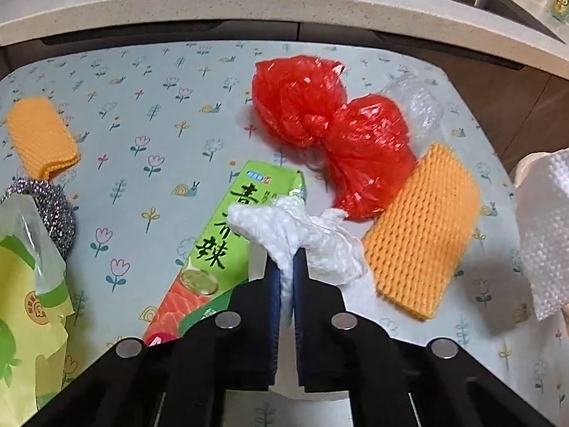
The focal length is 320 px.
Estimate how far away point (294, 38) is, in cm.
42.4
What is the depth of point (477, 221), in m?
0.23
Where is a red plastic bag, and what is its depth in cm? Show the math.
Position in the image: (298, 93)
Edges: (278, 59), (398, 191)
Size in the image = √((398 − 278)² + (191 − 59)²) = 178 px
Real size ≈ 12.7 cm
Depth = focal length × real size / size in the image = 320 × 12.7 / 178 = 22.8 cm
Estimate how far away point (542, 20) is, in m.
0.61
